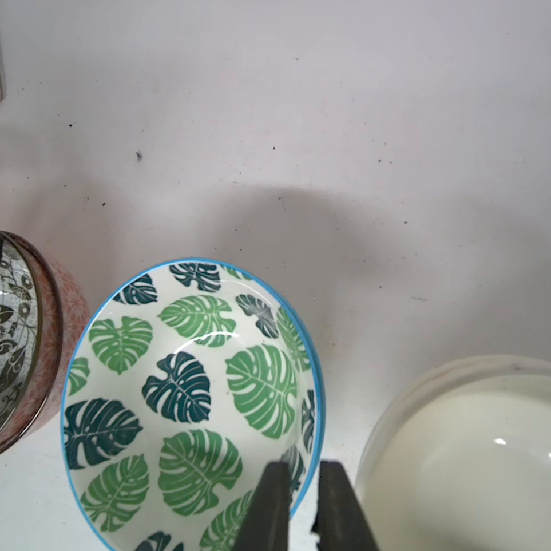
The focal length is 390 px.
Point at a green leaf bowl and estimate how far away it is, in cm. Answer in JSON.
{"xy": [195, 378], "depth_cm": 21.2}
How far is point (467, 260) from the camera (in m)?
0.210
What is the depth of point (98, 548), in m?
0.234
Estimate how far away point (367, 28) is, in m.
0.248
